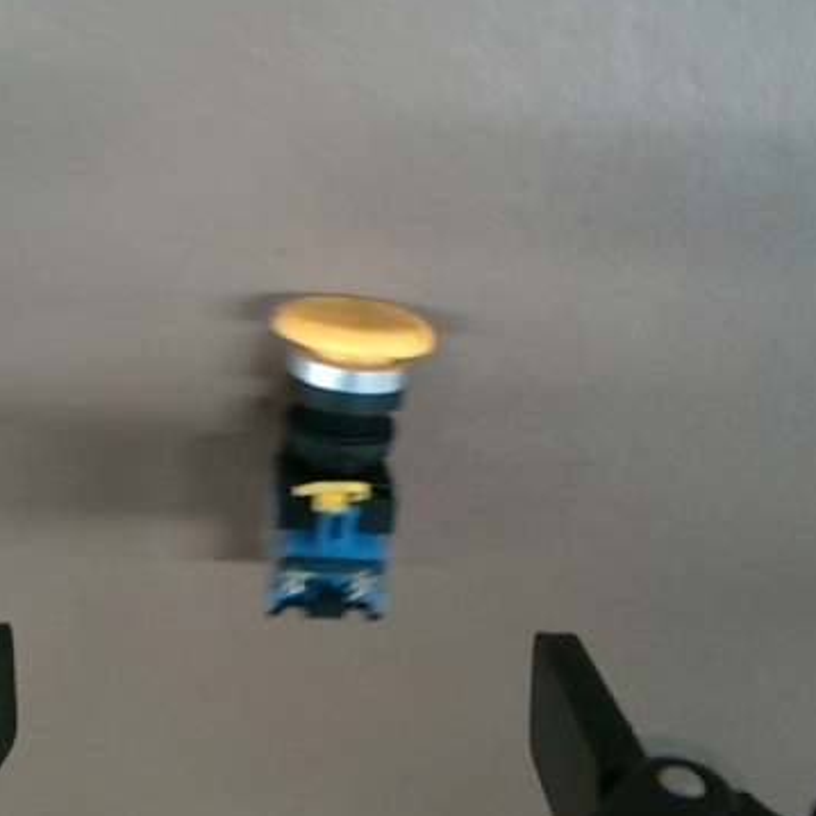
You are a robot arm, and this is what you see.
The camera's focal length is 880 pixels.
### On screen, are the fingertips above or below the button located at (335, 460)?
Below

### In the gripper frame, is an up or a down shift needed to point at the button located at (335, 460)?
Up

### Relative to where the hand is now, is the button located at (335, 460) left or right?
Right

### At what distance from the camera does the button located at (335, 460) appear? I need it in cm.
21.0 cm

